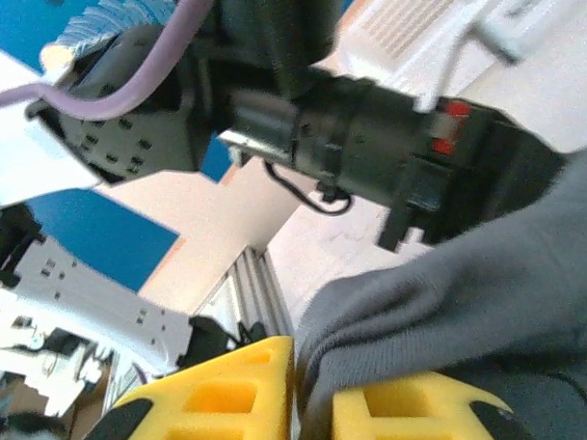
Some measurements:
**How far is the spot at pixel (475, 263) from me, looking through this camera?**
81 millimetres

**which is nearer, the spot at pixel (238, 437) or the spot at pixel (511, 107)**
the spot at pixel (238, 437)

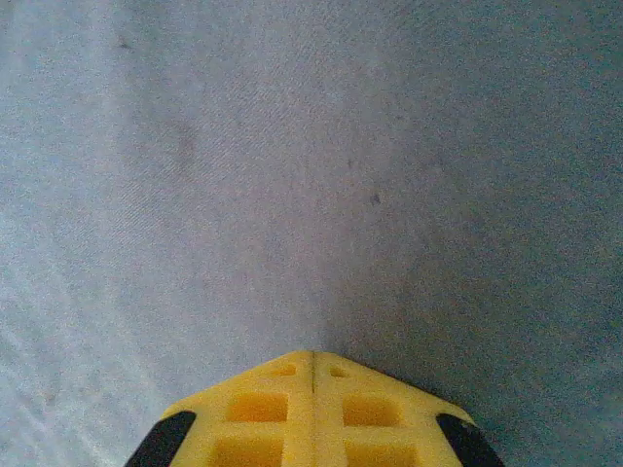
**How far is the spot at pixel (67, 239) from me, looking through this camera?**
139 millimetres

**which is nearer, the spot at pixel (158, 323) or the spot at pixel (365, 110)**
the spot at pixel (365, 110)

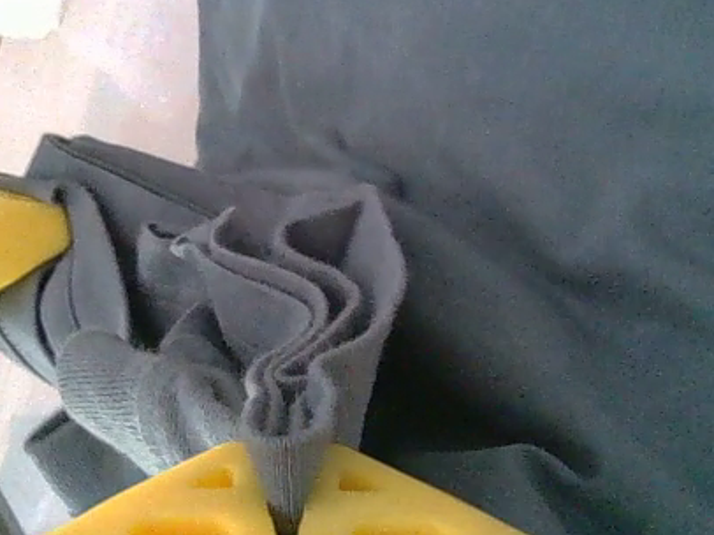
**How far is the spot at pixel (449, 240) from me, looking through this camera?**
184 millimetres

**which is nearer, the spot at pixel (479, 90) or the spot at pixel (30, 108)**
the spot at pixel (479, 90)

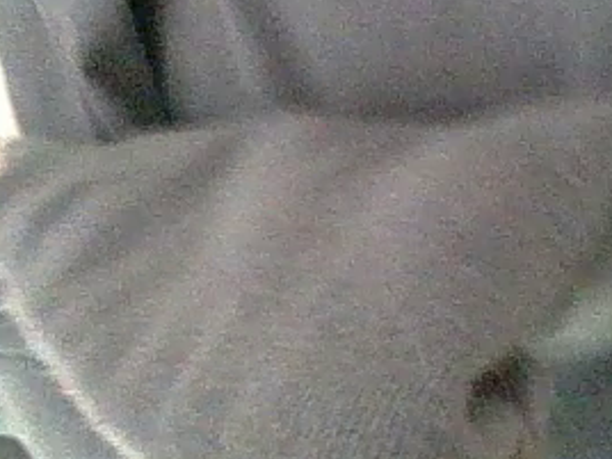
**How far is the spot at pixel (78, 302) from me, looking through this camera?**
121 millimetres

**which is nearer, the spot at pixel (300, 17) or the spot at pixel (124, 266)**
the spot at pixel (124, 266)

